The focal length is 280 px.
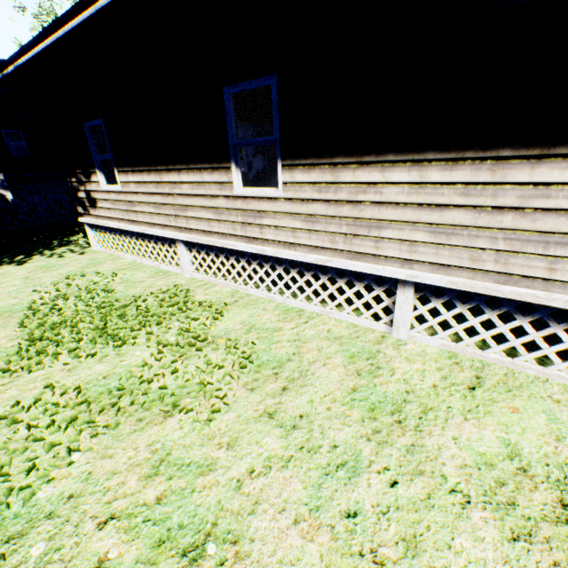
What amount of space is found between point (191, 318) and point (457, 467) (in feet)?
13.8

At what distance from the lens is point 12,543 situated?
82.9 inches

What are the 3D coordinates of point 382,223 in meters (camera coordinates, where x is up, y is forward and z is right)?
(0.80, 3.74, 1.30)

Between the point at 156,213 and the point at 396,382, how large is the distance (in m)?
6.14

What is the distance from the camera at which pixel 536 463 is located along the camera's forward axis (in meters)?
2.45

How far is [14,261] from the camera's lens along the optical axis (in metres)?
8.81

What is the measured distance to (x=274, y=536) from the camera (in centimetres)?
207

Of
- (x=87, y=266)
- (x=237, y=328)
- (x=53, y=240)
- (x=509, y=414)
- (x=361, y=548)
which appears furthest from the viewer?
(x=53, y=240)

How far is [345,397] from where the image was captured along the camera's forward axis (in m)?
3.23

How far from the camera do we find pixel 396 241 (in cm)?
373

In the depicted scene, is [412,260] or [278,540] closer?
[278,540]

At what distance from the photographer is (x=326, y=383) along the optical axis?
3.44 metres

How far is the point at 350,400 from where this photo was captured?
3.18 m

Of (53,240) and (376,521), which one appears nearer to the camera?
(376,521)

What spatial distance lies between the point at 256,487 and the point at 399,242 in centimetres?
314

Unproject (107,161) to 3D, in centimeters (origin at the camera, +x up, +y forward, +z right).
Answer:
(406, 939, -583)

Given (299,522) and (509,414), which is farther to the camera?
(509,414)

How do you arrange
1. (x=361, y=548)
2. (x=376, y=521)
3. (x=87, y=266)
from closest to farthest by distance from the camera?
(x=361, y=548) → (x=376, y=521) → (x=87, y=266)

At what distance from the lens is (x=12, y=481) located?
253 centimetres

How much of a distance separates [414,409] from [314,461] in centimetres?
124

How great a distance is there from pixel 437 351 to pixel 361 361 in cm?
107

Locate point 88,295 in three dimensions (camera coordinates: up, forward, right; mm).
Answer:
(-257, 6090, -4196)

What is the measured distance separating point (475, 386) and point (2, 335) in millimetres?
7150
